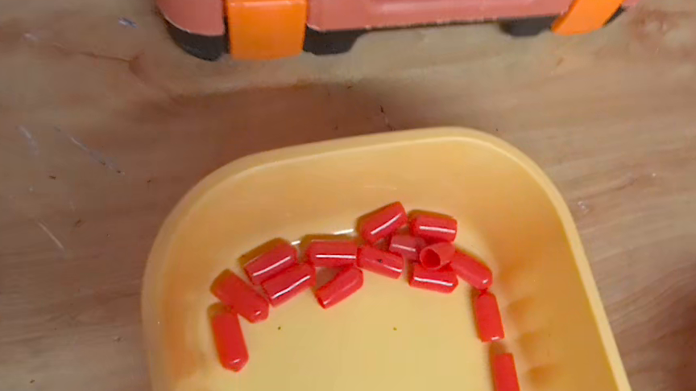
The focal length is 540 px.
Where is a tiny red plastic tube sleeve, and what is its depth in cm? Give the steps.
Pixel: (229, 288)
Edges: (216, 279), (266, 316)
Size in the image = sqrt((266 - 216)^2 + (316 - 279)^2) = 62 px
Actual size ≈ 2.6 cm
Distance = focal length * actual size / size in the image = 540 * 2.6 / 62 = 22.6 cm
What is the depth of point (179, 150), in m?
0.251
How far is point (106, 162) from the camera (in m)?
0.241
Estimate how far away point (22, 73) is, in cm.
24.1
